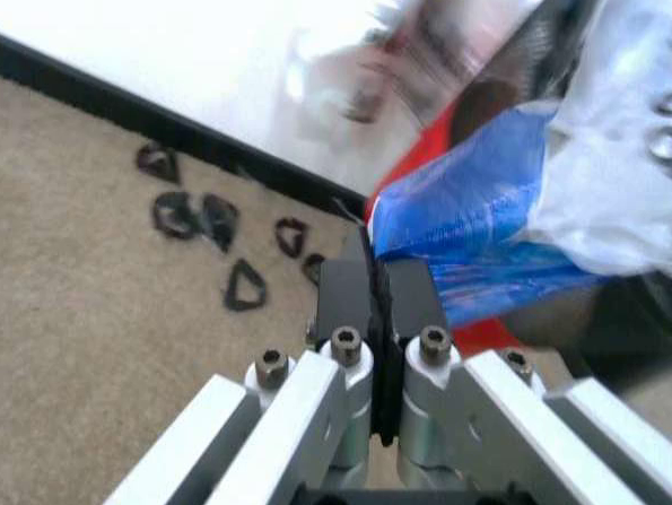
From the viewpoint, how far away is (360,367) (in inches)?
3.59

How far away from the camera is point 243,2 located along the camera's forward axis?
1.417ft

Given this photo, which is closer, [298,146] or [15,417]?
[15,417]

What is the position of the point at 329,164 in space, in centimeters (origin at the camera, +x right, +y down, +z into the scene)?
(-1.1, -10.6, 59.0)

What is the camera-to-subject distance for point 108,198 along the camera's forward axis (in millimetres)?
480

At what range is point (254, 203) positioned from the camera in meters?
0.59

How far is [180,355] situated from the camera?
441 millimetres

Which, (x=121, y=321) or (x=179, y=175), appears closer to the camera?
(x=121, y=321)

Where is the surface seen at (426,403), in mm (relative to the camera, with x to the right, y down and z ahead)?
(22, 28, 91)

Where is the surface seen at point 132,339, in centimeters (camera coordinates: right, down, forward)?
(-23.7, 7.6, 42.4)

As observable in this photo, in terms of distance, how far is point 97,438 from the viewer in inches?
14.50

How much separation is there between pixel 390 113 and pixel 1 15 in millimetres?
485

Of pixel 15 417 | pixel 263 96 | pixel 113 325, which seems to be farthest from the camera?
pixel 263 96

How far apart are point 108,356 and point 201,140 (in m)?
0.26

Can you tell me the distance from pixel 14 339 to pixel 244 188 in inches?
12.69

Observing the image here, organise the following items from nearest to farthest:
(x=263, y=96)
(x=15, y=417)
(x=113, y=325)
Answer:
(x=15, y=417) < (x=113, y=325) < (x=263, y=96)

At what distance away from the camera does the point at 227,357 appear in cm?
46.5

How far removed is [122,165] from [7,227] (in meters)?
0.14

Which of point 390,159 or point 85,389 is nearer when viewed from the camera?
point 85,389

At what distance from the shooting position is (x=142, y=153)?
53.1 centimetres

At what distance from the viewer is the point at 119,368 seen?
1.330 feet

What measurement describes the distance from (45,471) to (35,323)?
0.12 m

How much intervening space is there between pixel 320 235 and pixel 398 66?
247 millimetres
